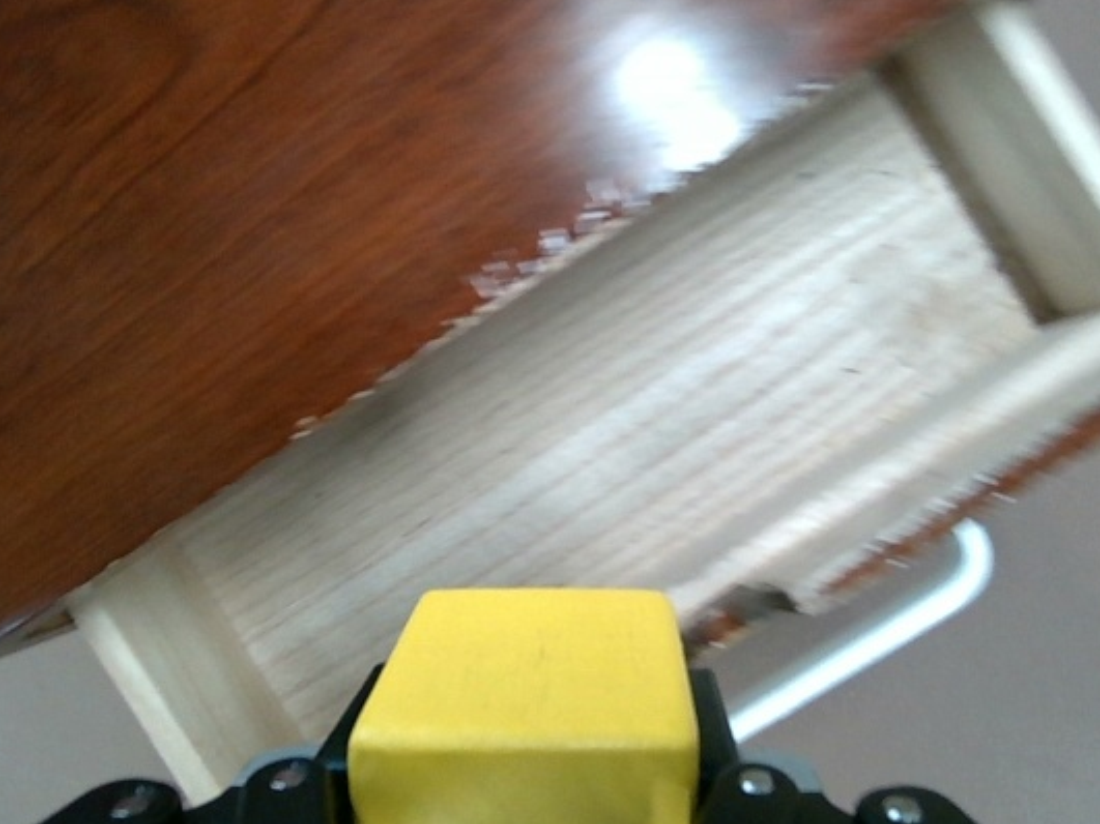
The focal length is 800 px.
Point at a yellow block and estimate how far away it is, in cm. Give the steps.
Position in the image: (525, 742)
Edge pixels: (349, 750), (697, 750)
Apparent size = 697 − 349 = 348 px
True size ≈ 5.0 cm
Depth = focal length × true size / apparent size = 800 × 5.0 / 348 = 11.5 cm
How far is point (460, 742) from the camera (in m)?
0.113
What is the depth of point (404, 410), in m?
0.281
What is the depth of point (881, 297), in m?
0.275
